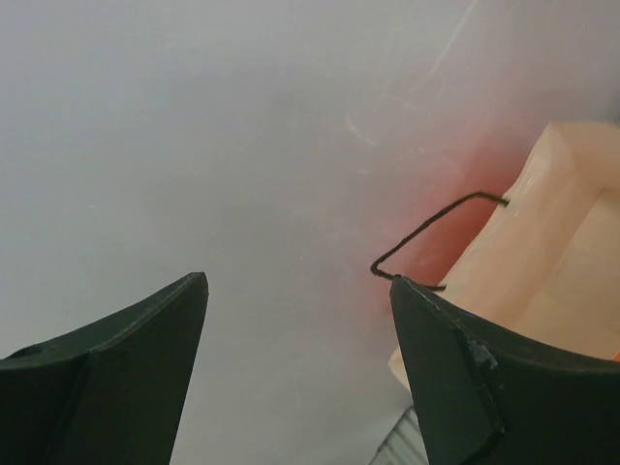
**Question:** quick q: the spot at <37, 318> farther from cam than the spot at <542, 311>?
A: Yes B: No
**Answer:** B

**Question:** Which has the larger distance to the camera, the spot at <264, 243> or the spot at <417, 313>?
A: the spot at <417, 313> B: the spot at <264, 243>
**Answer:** B

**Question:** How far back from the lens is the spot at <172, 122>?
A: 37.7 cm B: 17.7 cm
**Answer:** B

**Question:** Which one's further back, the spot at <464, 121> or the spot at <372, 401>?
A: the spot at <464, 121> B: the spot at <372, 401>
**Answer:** B

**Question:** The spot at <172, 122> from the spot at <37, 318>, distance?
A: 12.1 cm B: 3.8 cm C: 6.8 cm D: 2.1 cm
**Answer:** A

